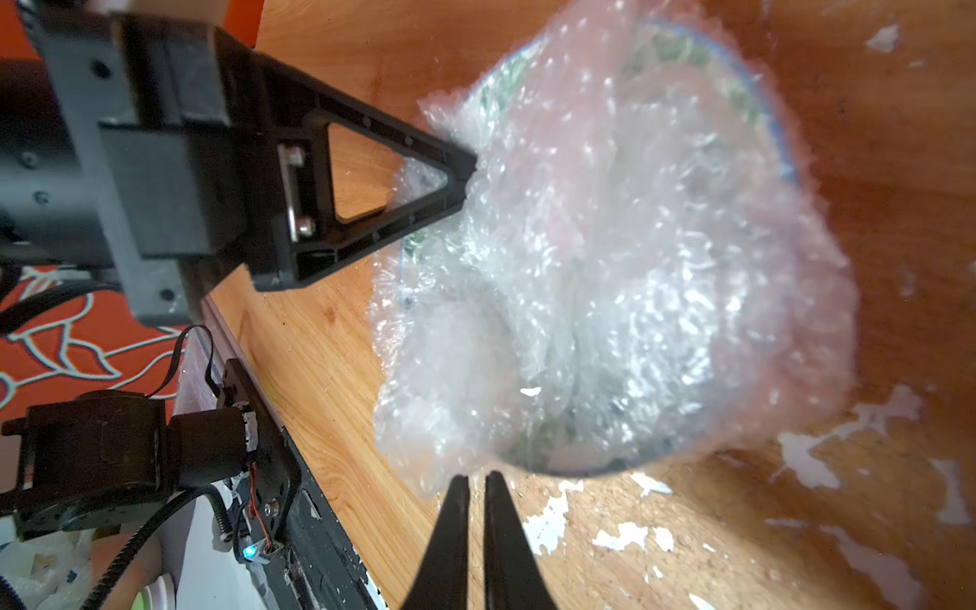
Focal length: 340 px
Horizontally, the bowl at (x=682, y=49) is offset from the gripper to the right.
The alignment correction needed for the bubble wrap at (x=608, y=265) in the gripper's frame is thirty millimetres to the right and fifty-eight millimetres up.
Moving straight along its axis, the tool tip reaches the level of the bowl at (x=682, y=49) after twenty-eight millimetres.
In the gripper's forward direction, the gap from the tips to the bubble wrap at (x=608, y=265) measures fourteen millimetres.
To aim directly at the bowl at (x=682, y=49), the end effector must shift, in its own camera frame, up.
